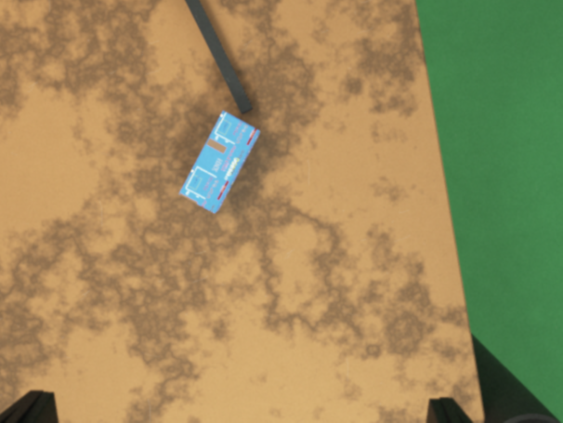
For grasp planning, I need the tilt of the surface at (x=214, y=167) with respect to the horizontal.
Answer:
0°
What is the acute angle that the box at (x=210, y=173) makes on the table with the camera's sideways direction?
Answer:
62°
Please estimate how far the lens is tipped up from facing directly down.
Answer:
7°
